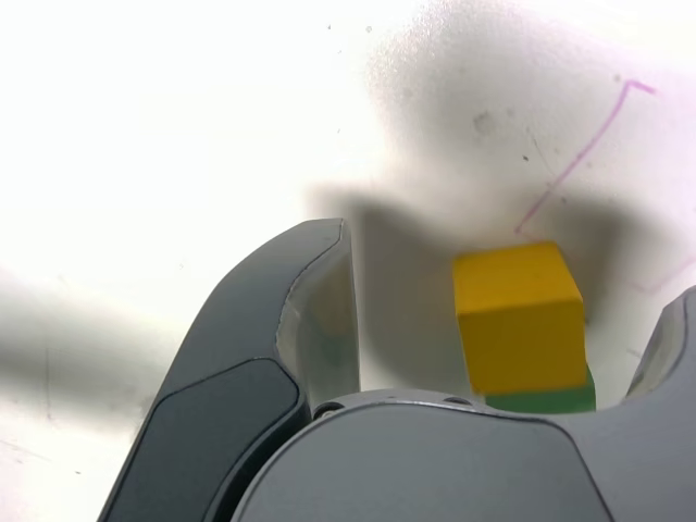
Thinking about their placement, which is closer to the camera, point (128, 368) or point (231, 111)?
point (231, 111)

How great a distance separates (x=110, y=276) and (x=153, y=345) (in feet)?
0.153

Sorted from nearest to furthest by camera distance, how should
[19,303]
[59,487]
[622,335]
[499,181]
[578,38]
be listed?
[578,38] → [499,181] → [622,335] → [19,303] → [59,487]

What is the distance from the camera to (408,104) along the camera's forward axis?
0.152 meters

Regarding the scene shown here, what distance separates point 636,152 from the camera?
146mm

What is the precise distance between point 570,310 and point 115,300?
217mm

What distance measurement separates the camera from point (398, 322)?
0.660ft

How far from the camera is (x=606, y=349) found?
0.189 metres

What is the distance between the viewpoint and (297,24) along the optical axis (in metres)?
0.145

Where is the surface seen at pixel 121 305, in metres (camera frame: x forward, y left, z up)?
(0.228, 0.121, -0.024)

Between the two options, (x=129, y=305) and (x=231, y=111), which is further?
(x=129, y=305)

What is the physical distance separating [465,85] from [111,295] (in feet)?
0.660

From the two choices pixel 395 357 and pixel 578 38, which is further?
pixel 395 357

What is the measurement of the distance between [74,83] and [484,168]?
166 mm

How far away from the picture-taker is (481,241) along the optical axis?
0.173m

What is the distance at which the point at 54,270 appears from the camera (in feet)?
0.735

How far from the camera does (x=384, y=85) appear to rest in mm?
150

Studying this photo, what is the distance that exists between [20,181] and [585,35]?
9.49 inches

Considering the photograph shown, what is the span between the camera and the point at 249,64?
6.08 inches

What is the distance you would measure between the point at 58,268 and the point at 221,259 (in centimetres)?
9.6

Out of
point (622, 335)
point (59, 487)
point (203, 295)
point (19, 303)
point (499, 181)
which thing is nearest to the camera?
point (499, 181)

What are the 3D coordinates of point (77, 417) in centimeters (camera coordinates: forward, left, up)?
(29.2, 18.5, -10.8)

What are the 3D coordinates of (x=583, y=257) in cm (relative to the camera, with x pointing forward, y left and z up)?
(16.9, -9.6, 0.2)
